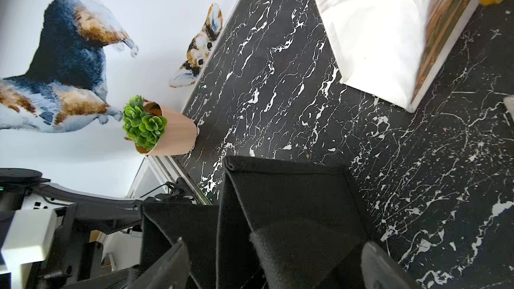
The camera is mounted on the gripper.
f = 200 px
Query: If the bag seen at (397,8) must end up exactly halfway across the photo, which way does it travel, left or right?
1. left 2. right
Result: 1.
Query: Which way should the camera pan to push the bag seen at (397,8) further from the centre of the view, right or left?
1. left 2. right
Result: 1.
